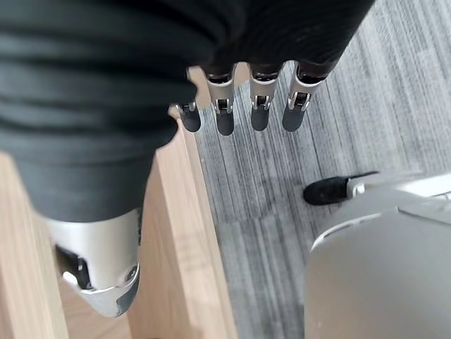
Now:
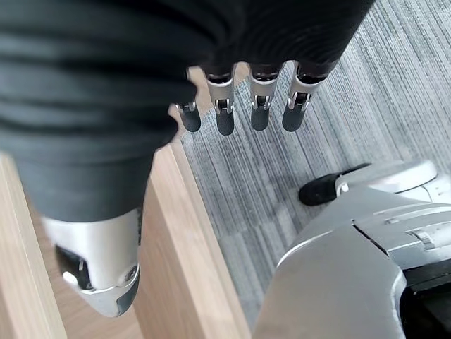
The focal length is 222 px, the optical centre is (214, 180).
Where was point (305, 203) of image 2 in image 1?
[308, 201]
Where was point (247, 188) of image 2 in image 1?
[252, 179]
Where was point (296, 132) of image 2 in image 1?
[311, 130]
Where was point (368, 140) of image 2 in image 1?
[382, 149]
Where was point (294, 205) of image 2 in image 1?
[297, 202]
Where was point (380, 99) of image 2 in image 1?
[400, 111]
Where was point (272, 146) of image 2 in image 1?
[285, 141]
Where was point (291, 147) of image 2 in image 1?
[304, 145]
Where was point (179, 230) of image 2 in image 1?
[178, 210]
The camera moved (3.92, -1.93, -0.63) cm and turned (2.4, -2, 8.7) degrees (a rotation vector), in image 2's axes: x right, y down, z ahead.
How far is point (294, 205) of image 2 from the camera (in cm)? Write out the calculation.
Same point in image 1: (297, 202)
Lens distortion: small
Corrected for the turn = (297, 202) rotated by (-2.4, 2, -8.7) degrees = (309, 198)
Shift in x = 309 − 294 = 15 px
Pixels from centre = 309 − 214 = 95 px
Depth = (focal length × move right − pixels from centre × move ahead) ÷ shift = (222 × 3.92 − 95 × (-0.63)) ÷ 15 = (870.24 − (-59.85)) ÷ 15 = 930.09 ÷ 15 = 62.0 cm
